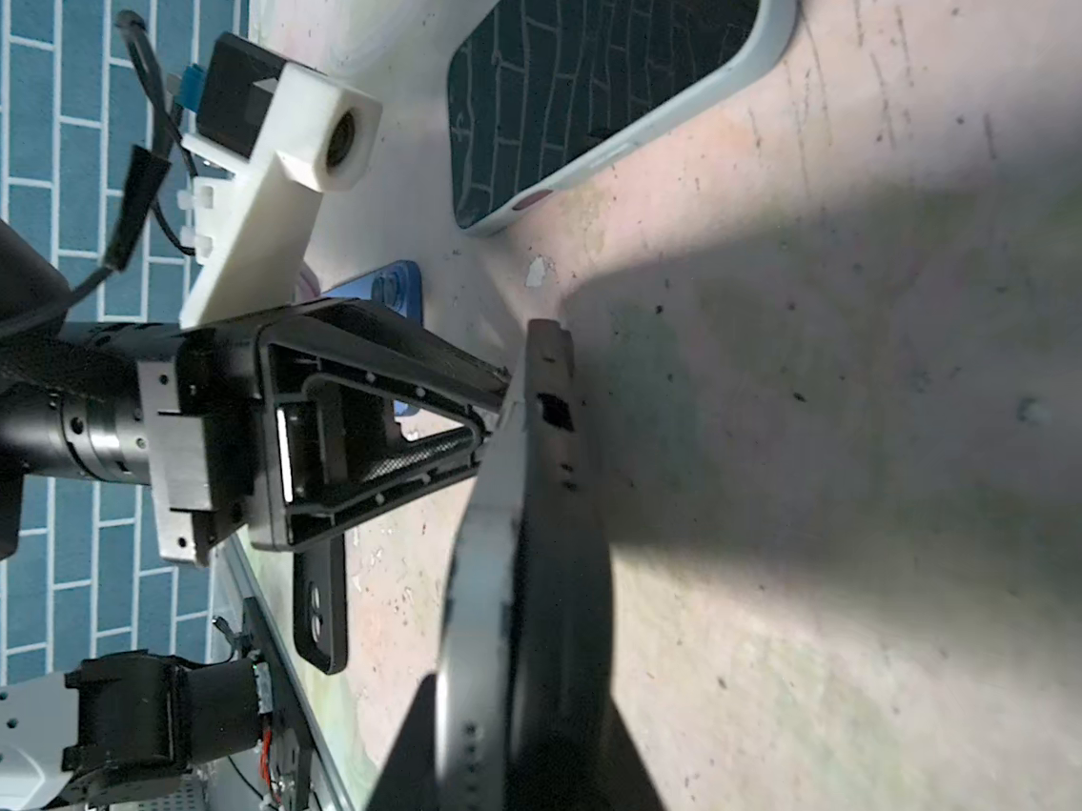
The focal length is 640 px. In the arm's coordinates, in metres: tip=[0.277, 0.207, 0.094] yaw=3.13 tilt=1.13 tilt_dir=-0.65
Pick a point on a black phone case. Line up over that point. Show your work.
Black phone case: at (334, 607)
Where the gripper would land: (824, 613)
Offset right in the image ≈ -0.311 m
Offset up in the image ≈ -0.072 m
Image right, in the arm's axes = (cos(yaw), sin(yaw)) = (cos(3.13), sin(3.13)) = (-1.000, 0.012)
Image up, in the arm's axes = (-sin(yaw), cos(yaw)) = (-0.012, -1.000)
Move = offset right × image right + offset up × image up = -0.311 × (-1.000, 0.012) + (-0.072) × (-0.012, -1.000) = (0.312, 0.068) m
Goal = tip + move = (0.277, 0.207) + (0.312, 0.068) = (0.589, 0.275) m
Length of the move = √(0.312² + 0.068²) = 0.319 m
Lined up to begin with (within 0.02 m)? 0.319 ≥ 0.02, so no
